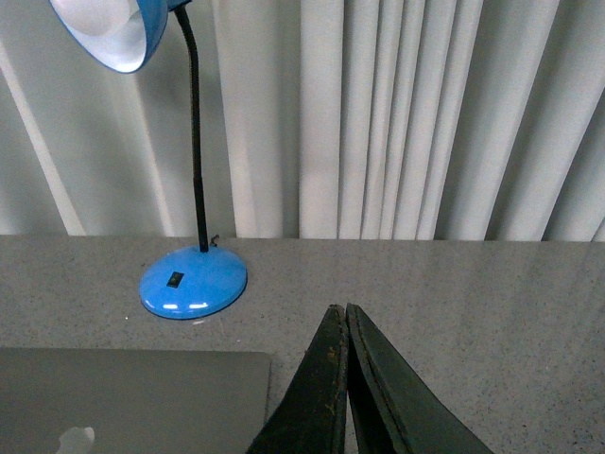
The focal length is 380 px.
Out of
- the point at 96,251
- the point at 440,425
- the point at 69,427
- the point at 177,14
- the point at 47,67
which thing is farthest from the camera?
the point at 96,251

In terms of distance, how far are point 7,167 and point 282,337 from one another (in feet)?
1.663

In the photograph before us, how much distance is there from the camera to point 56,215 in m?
0.621

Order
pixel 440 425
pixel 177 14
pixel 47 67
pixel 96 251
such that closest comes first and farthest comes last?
pixel 440 425, pixel 177 14, pixel 47 67, pixel 96 251

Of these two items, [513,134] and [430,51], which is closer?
[430,51]

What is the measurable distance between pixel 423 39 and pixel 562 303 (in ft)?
1.207

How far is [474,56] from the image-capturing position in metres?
0.473

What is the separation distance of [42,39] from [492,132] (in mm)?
591

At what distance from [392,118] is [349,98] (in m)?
0.063

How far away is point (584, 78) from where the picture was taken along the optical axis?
458 mm

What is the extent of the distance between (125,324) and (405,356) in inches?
12.72

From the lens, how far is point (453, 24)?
1.386ft

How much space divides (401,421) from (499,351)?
1.341ft

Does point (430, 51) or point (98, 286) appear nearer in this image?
point (430, 51)

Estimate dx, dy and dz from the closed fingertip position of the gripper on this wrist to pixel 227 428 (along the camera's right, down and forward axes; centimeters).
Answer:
(-7.4, 15.0, 22.7)

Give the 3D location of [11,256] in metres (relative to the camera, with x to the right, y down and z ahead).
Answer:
(-0.444, 0.039, 0.568)

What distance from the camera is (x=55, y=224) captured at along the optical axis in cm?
63.1

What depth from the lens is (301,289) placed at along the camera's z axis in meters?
0.497

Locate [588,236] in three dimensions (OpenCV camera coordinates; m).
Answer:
(0.451, 0.009, 0.589)

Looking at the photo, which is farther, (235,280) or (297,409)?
(235,280)

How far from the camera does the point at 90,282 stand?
20.13 inches

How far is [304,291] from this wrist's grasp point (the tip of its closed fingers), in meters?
0.397

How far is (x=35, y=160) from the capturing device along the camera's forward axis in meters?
0.571

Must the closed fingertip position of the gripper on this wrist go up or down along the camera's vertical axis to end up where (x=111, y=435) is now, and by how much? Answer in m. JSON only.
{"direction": "down", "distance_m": 0.154}

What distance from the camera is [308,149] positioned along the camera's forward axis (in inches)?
20.53

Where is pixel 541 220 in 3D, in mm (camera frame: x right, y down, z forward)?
(369, -16, 578)

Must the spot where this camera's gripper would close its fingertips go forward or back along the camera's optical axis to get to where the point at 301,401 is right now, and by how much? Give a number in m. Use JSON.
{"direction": "back", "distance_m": 0.035}
